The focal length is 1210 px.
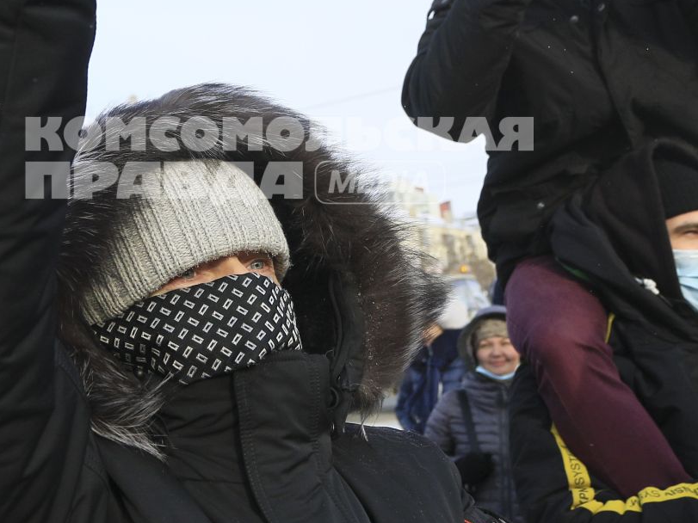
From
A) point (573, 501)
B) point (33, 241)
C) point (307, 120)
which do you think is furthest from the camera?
point (573, 501)

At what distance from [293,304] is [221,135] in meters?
0.37

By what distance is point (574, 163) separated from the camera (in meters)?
3.30

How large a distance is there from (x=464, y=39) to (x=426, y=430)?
420 centimetres

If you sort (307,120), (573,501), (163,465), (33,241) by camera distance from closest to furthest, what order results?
(33,241) → (163,465) → (307,120) → (573,501)

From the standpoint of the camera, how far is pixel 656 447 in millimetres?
3026

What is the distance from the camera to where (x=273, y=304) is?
2.02 meters

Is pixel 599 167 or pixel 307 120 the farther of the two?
pixel 599 167

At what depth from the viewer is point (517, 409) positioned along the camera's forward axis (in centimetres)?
330

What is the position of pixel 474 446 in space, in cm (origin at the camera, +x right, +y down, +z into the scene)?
(62, 92, 631)

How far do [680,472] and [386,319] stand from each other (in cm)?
107

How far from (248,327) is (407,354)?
471mm

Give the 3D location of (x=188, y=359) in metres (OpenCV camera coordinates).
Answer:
(-0.26, 0.15, 1.91)

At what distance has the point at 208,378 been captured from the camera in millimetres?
1950

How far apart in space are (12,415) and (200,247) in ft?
2.12

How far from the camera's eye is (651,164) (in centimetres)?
317

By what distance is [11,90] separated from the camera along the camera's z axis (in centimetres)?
129

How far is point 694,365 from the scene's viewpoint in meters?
3.20

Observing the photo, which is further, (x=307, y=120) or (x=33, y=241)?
(x=307, y=120)

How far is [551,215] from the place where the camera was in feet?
10.8

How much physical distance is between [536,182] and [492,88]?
422mm

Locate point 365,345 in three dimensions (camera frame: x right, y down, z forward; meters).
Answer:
(0.03, 0.15, 2.25)

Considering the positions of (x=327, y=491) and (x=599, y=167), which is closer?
(x=327, y=491)
